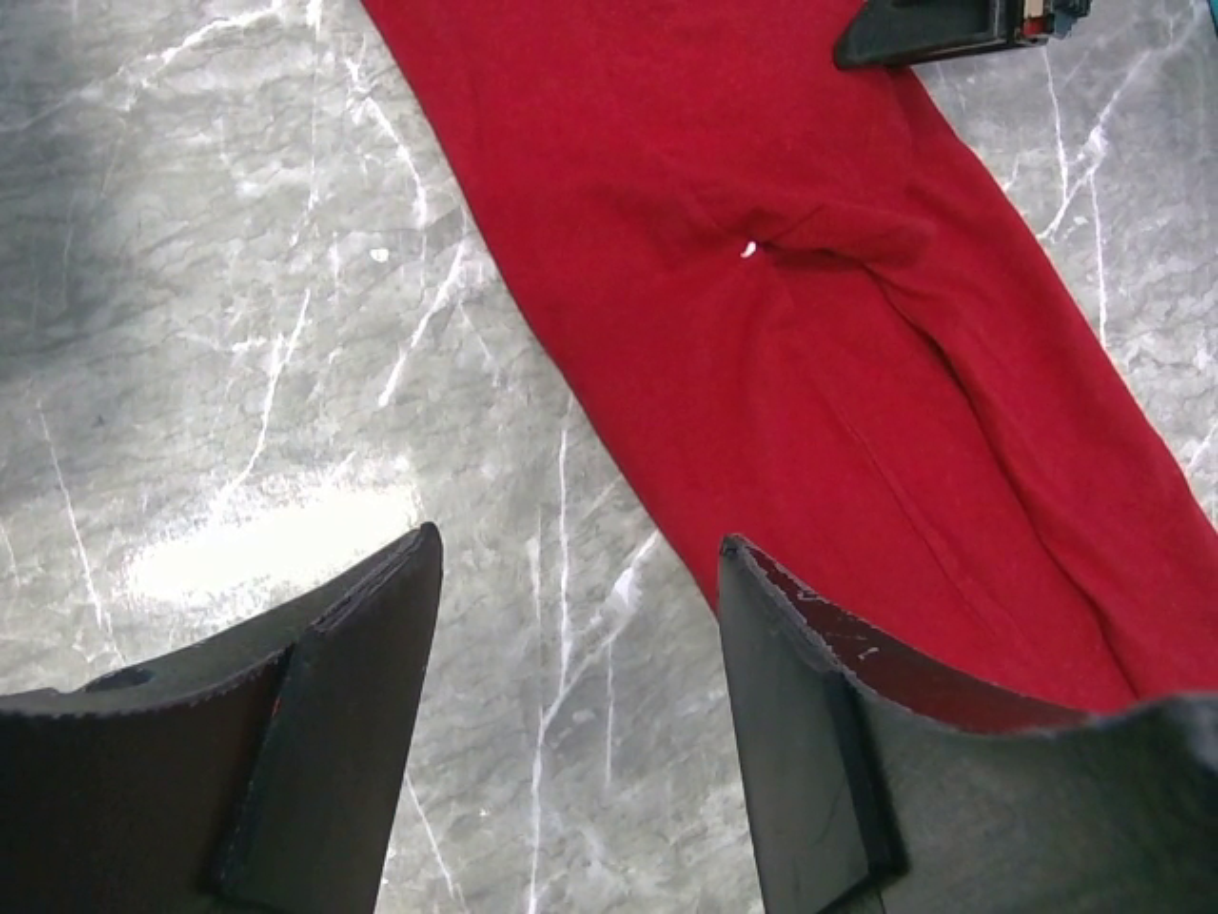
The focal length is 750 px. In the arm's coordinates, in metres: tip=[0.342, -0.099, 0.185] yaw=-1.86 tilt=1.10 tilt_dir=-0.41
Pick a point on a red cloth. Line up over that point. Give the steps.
Red cloth: at (882, 395)
Where the gripper would land: (498, 584)
Offset right in the image ≈ 0.180 m
Offset up in the image ≈ 0.094 m
Image right, in the arm's axes = (cos(yaw), sin(yaw)) = (cos(-1.86), sin(-1.86)) = (-0.285, -0.958)
Image up, in the arm's axes = (-sin(yaw), cos(yaw)) = (0.958, -0.285)
Move = offset right × image right + offset up × image up = 0.180 × (-0.285, -0.958) + 0.094 × (0.958, -0.285) = (0.039, -0.199) m
New position = tip + move = (0.342, -0.099) + (0.039, -0.199) = (0.381, -0.298) m
Distance to move = √(0.039² + (-0.199)²) = 0.203 m
Lined up before the move (within 0.02 m)? 0.203 ≥ 0.02, so no
